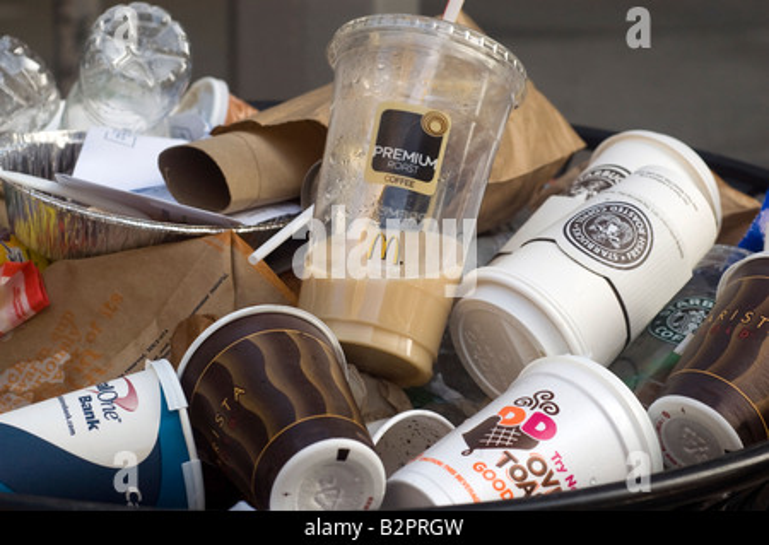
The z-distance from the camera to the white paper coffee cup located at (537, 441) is 26.4 in.
